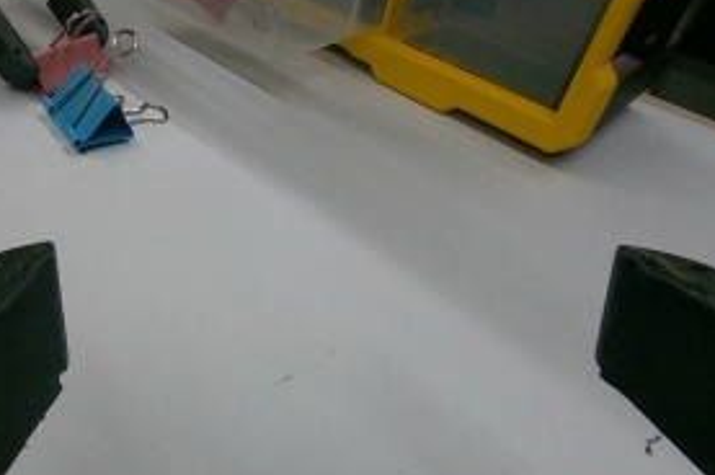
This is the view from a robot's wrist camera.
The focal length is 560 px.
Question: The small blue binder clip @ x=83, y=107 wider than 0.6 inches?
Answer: yes

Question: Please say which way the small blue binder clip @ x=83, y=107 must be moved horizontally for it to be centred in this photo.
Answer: right

